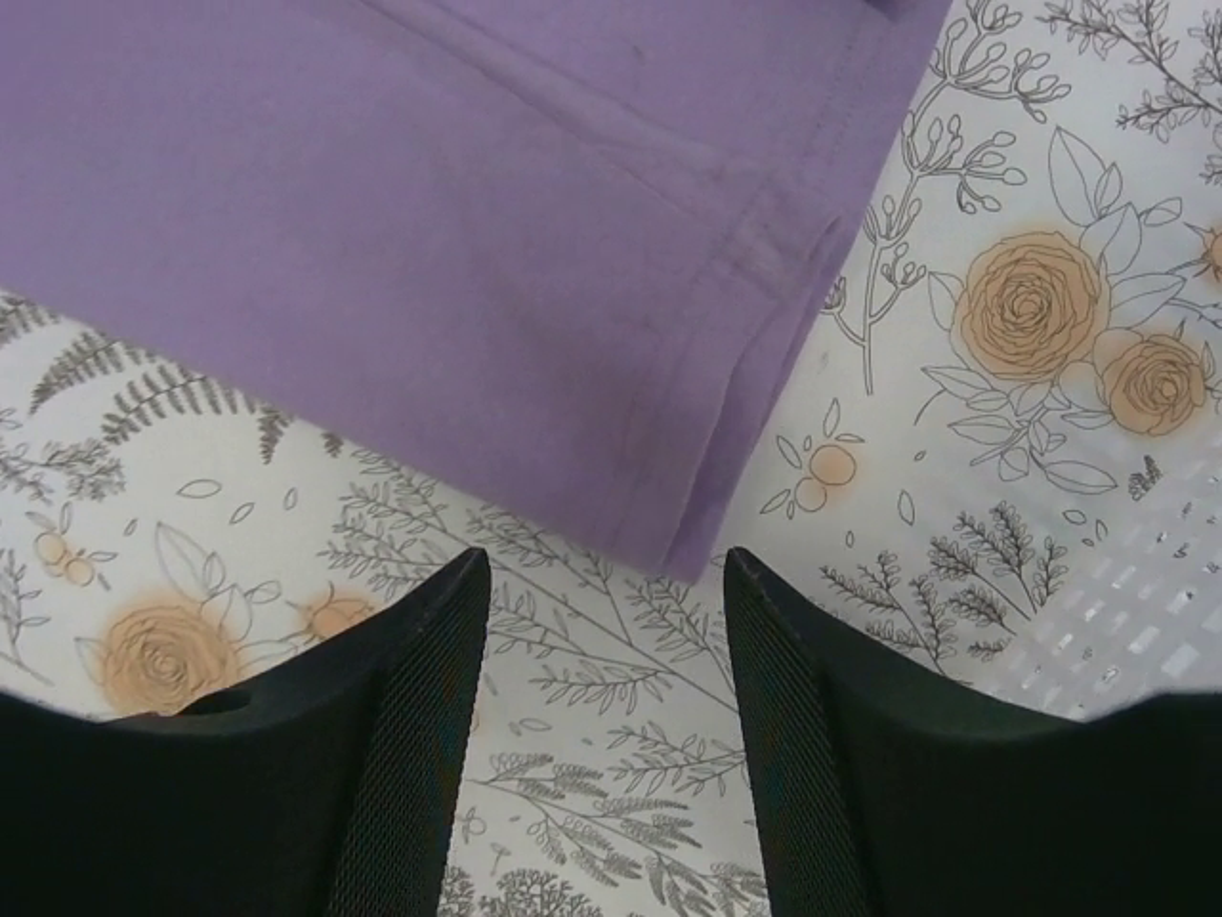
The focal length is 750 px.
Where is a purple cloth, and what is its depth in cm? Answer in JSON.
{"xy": [524, 243], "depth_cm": 19.6}
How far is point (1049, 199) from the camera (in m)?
0.191
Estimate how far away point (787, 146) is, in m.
0.190
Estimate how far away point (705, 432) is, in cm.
20.5
